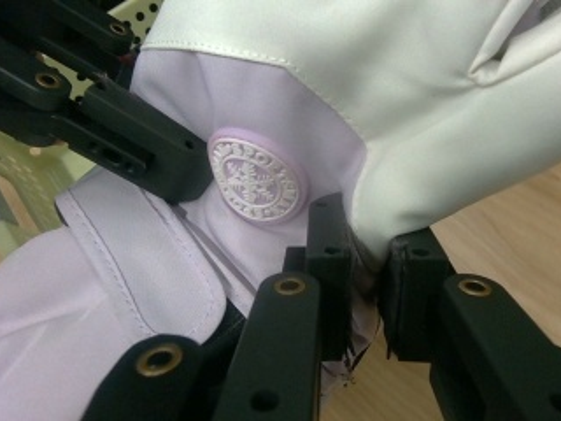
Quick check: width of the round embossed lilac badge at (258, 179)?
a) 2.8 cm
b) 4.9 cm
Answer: a
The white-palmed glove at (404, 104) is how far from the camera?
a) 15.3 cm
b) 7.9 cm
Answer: b
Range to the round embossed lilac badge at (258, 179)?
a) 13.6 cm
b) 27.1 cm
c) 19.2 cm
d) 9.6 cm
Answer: d
